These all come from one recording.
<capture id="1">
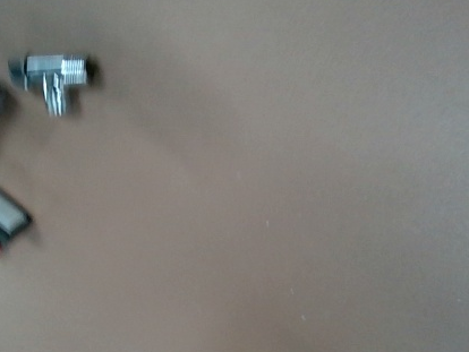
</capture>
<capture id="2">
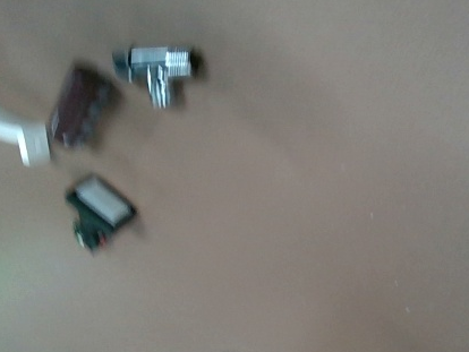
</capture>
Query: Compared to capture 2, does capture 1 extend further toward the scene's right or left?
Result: right
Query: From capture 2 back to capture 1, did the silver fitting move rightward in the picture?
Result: no
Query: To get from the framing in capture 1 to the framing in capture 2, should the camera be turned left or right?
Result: left
